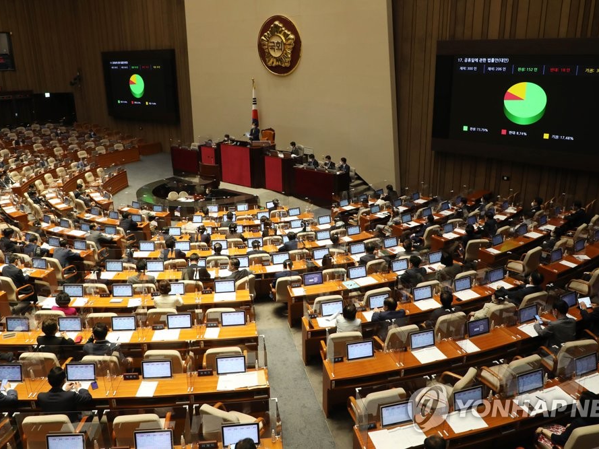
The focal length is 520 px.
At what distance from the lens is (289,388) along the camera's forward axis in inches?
285

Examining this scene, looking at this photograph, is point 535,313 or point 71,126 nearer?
point 535,313

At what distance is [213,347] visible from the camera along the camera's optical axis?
7.14 metres

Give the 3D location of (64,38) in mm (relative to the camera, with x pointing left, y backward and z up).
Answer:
(12774, -28482, 10149)

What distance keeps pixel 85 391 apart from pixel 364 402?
10.1ft

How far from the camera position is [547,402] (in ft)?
17.8

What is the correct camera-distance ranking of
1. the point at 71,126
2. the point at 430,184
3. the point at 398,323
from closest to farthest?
the point at 398,323 < the point at 430,184 < the point at 71,126

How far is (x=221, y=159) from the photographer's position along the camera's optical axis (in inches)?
794

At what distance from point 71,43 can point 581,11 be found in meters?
25.5

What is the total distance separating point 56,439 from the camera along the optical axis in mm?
4997

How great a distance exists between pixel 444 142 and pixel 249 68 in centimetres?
891

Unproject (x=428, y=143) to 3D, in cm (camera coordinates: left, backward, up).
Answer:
(-416, -1648, 260)

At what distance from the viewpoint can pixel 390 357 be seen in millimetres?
6435

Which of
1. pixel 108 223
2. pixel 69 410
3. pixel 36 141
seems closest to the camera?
pixel 69 410

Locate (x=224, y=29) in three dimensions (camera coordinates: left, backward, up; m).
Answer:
(3.01, -20.94, 7.88)

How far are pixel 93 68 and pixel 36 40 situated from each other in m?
3.37

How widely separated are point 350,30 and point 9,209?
11.8m

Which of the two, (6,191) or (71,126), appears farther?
(71,126)

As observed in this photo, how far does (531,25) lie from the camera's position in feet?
44.1

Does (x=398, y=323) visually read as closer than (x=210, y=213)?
Yes

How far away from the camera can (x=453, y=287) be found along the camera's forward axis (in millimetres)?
8354

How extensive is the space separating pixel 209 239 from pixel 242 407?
6.10m

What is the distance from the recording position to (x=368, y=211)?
14.2 m
